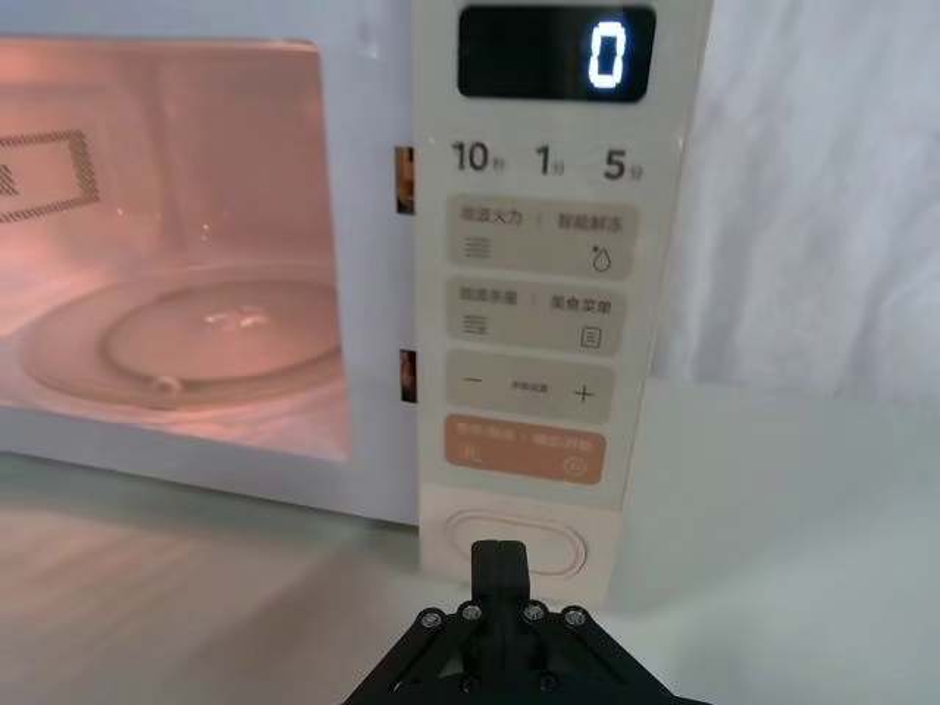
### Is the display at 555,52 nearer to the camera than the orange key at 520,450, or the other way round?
It looks like the display is nearer.

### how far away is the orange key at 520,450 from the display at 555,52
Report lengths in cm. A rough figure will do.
Estimated: 13 centimetres.

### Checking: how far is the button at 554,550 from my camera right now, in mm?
The depth is 230 millimetres.

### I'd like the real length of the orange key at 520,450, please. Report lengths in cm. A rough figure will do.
My estimate is 6 centimetres.

